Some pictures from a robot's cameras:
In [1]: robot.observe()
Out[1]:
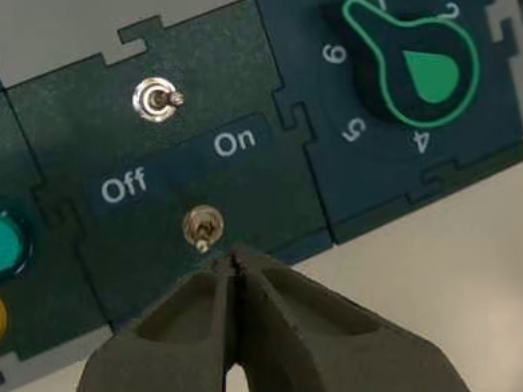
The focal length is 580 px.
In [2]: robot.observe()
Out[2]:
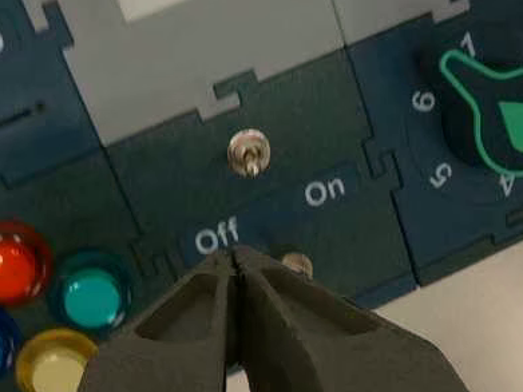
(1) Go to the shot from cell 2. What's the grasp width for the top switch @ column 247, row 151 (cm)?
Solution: 1.7 cm.
